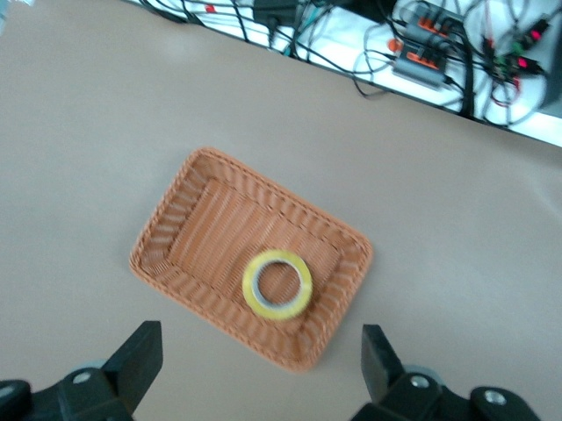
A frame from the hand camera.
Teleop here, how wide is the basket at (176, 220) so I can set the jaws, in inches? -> 9.6 in wide.
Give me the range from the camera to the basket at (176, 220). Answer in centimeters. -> The camera is 59.6 cm from the basket at (176, 220).
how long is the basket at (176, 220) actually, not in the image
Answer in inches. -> 13.8 in, roughly.
